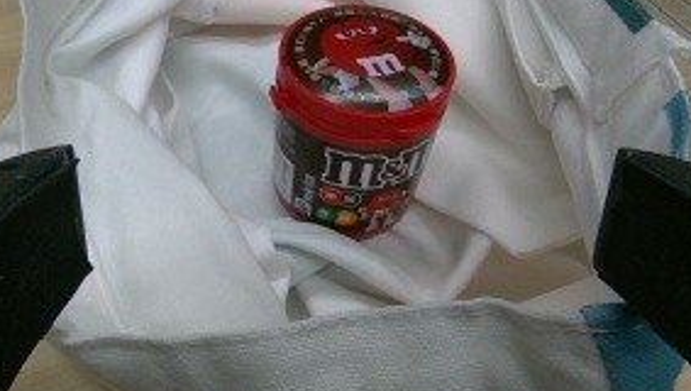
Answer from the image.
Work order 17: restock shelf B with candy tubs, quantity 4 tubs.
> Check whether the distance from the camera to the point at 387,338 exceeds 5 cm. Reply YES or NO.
YES
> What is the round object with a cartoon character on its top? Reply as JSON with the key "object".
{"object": "M&M's candy container"}
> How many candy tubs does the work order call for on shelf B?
The work order calls for 4 tubs on shelf B.
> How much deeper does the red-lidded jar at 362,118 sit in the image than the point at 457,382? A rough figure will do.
about 6 cm
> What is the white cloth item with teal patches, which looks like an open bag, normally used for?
Carrying things
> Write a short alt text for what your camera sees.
A red and brown M&M's container sits on white fabric between two black gripper fingers.
